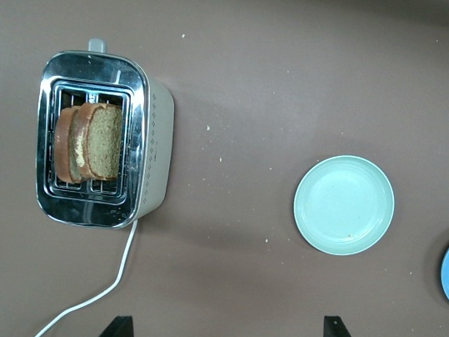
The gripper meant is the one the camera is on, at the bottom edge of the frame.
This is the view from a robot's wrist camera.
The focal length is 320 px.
1. how much do we shift the wrist sideways to center the fingers on the bread slice at (98, 130)
(1) right 8 inches
(2) left 8 inches
(2) left 8 inches
2. Estimate the camera's range to the bread slice at (98, 130).
(1) 17 inches
(2) 12 inches
(1) 17 inches
3. Move the end effector until it points at the toaster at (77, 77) — how far in each direction, sideways and vertical?
(1) left 9 inches, down 8 inches
(2) right 9 inches, up 8 inches
(3) right 9 inches, down 8 inches
(4) left 9 inches, up 8 inches
(4) left 9 inches, up 8 inches
